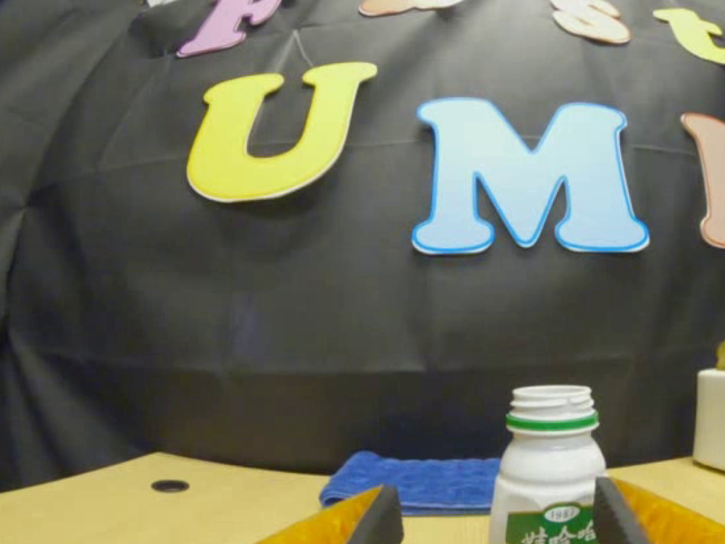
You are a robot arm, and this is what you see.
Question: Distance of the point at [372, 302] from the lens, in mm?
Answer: 621 mm.

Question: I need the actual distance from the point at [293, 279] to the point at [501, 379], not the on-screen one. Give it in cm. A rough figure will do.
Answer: 36 cm.

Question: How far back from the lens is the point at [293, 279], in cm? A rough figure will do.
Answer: 65 cm.

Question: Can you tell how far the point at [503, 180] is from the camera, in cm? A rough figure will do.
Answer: 61 cm.

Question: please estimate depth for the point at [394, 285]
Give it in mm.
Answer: 618 mm.

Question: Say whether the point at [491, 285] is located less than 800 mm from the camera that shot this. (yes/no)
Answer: Yes.

